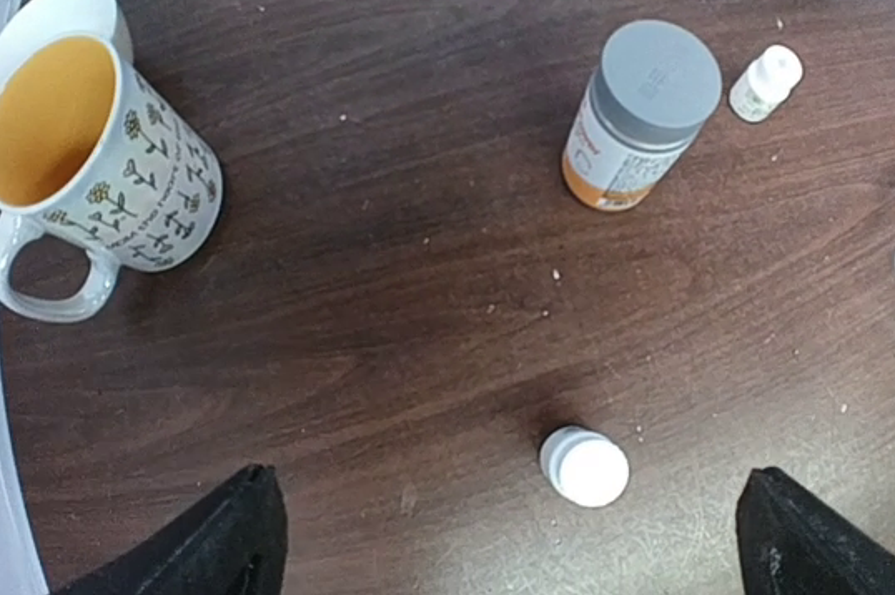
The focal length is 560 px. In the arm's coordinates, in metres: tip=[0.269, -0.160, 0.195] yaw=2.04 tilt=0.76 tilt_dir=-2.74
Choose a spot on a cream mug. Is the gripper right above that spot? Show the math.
Cream mug: pixel (90, 163)
Spot straight below the gripper: (488, 442)
Offset right in the picture: about -0.161 m
Offset up in the picture: about 0.096 m
Picture right, in the arm's axes = (cos(yaw), sin(yaw)) = (cos(2.04), sin(2.04)) = (-0.452, 0.892)
Picture up, in the arm's axes = (-sin(yaw), cos(yaw)) = (-0.892, -0.452)
Move = offset right * picture right + offset up * picture up = -0.161 * (-0.452, 0.892) + 0.096 * (-0.892, -0.452) = (-0.013, -0.187) m
Target = tip + move = (0.269, -0.160) + (-0.013, -0.187) = (0.256, -0.347) m
Distance to move = sqrt((-0.013)^2 + (-0.187)^2) = 0.187 m
Lined up (within 0.02 m)? 0.187 >= 0.02, so no
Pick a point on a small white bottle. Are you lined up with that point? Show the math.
Small white bottle: pixel (776, 72)
Spot straight below the gripper: (488, 442)
Offset right in the picture: about 0.159 m
Offset up in the picture: about 0.192 m
Picture right, in the arm's axes = (cos(yaw), sin(yaw)) = (cos(2.04), sin(2.04)) = (-0.452, 0.892)
Picture up, in the arm's axes = (-sin(yaw), cos(yaw)) = (-0.892, -0.452)
Move = offset right * picture right + offset up * picture up = 0.159 * (-0.452, 0.892) + 0.192 * (-0.892, -0.452) = (-0.243, 0.055) m
Target = tip + move = (0.269, -0.160) + (-0.243, 0.055) = (0.026, -0.105) m
Distance to move = sqrt((-0.243)^2 + 0.055^2) = 0.249 m
Lined up (within 0.02 m)? 0.249 >= 0.02, so no
